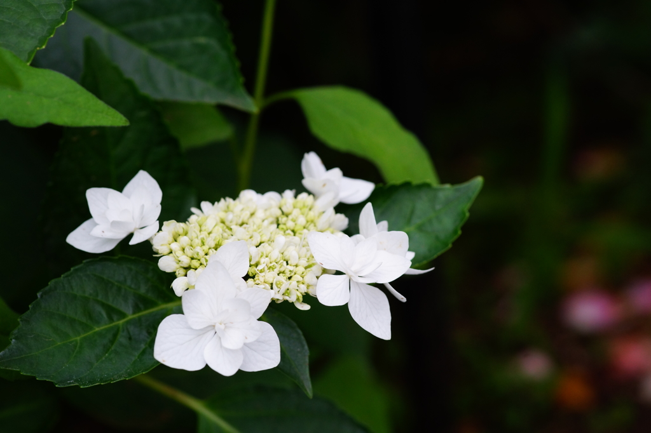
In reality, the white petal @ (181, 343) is 1.6 cm wide.
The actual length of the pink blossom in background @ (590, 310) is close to 5.2 cm.
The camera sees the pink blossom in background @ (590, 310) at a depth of 70.0 cm.
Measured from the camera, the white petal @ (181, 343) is 23.2 cm away.
